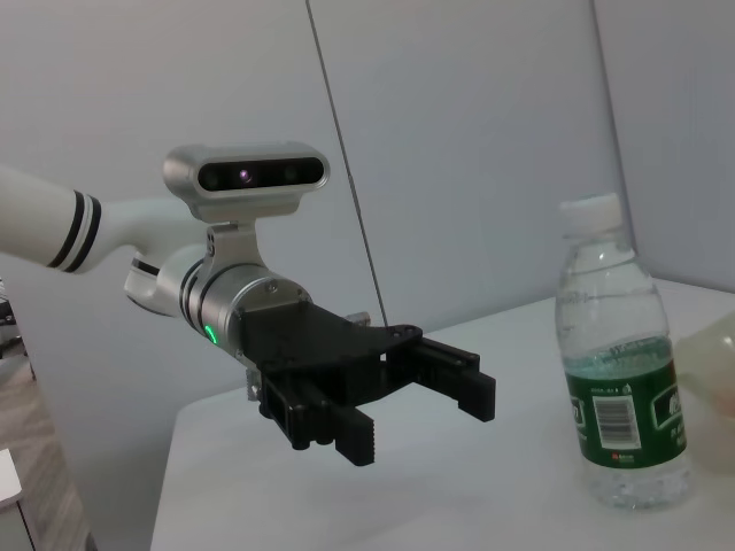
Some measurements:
the bottle at [614, 369] distance to camera: 379 mm
lens-to-point [177, 472] distance: 617 mm
nearer to lens (point [229, 385] / point [509, 457]): point [509, 457]
